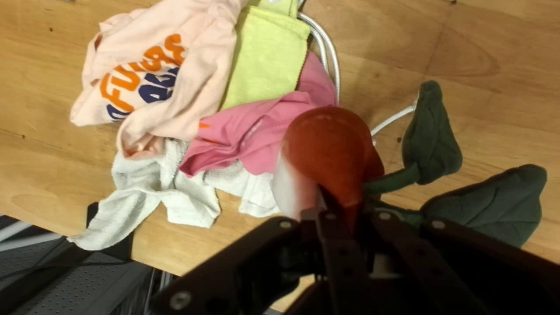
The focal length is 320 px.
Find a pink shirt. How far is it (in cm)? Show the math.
Position in the image: (242, 131)
Endpoints: (189, 175), (334, 86)
Apparent span = √((334 - 189)² + (175 - 86)²) = 170 px
Actual span ≈ 18.9 cm
Distance = focal length · actual span / apparent span = 320 · 18.9 / 170 = 35.6 cm
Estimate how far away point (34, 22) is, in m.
0.432
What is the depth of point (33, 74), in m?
0.454
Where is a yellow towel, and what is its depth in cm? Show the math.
Position in the image: (271, 47)
Endpoints: (233, 57), (300, 70)
Apparent span = √((300 - 233)² + (70 - 57)²) = 68 px
Actual span ≈ 7.2 cm
Distance = focal length · actual span / apparent span = 320 · 7.2 / 68 = 33.9 cm
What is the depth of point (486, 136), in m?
0.368
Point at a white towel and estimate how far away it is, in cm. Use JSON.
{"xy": [150, 183], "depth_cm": 42.1}
